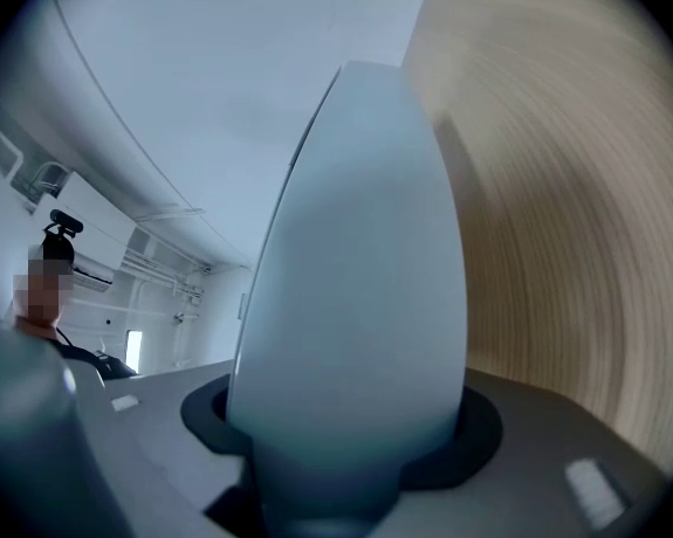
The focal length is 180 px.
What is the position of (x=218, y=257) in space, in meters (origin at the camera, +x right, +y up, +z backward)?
(-2.244, 0.216, -3.008)

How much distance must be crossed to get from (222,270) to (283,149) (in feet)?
11.130

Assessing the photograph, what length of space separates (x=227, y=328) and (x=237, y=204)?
265.8cm

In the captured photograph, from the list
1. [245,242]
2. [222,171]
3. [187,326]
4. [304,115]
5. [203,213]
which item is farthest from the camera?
[187,326]

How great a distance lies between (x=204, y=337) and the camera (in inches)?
111.37

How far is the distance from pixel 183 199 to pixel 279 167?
1.158m

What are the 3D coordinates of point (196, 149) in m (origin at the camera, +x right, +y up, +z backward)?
(-0.831, 0.712, -0.767)

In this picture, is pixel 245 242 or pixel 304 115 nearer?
pixel 304 115

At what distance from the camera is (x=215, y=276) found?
3.289 m

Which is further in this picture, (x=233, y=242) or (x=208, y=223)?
(x=233, y=242)

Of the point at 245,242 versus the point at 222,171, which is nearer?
the point at 222,171

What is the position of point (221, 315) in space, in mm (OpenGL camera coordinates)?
(-2233, -895, -3045)

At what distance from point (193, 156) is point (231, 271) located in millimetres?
2986

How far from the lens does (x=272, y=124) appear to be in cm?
64.6

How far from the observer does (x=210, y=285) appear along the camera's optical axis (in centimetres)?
319.6

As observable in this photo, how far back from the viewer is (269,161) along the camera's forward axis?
0.870m

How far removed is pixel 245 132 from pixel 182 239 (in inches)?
97.85

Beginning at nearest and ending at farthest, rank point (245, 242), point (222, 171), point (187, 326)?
point (222, 171) < point (245, 242) < point (187, 326)

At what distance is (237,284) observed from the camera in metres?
3.335

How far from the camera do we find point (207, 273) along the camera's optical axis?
10.654 feet

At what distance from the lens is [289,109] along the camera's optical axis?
1.881 ft

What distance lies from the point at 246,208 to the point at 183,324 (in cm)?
286.0

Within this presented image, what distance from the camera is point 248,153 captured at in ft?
2.686
